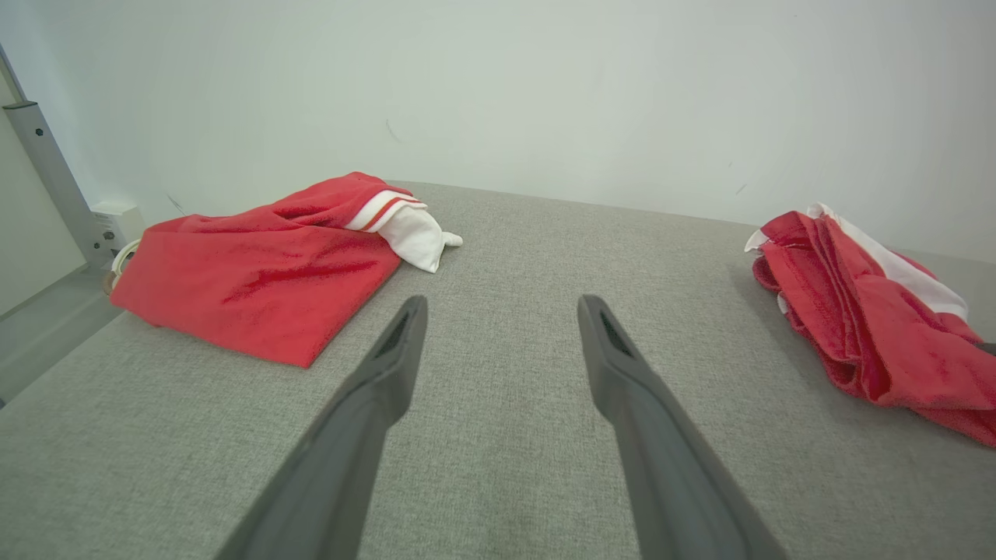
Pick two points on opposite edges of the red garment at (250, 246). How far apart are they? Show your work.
Actual span ~ 15.1 cm
Opposite edges: (168, 220), (378, 287)
Span in the image = sqrt((378 - 168)**2 + (287 - 220)**2) = 220 px
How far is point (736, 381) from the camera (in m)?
0.216
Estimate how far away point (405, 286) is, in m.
0.268
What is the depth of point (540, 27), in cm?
50.5
